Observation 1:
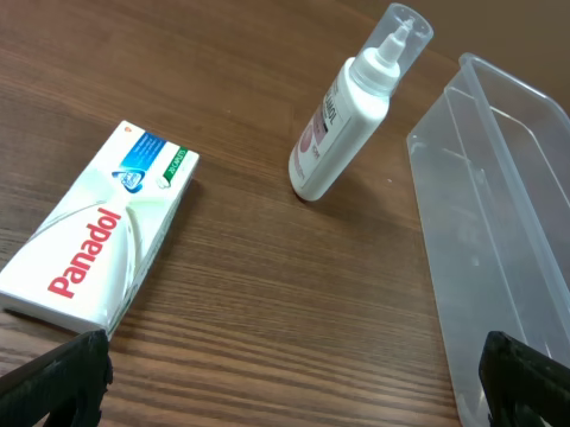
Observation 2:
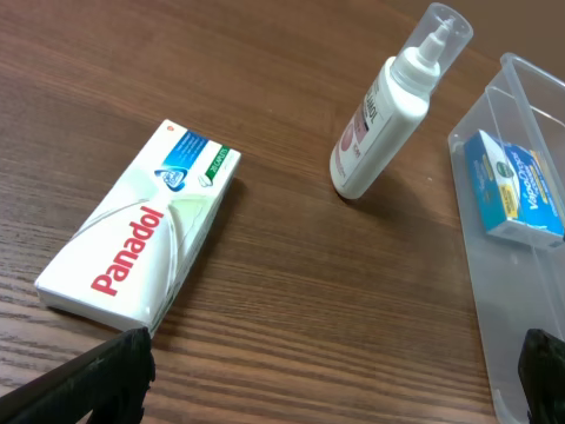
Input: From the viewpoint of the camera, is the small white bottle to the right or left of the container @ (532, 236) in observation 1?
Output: Left.
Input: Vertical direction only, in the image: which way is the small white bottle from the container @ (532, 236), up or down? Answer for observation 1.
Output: Up.
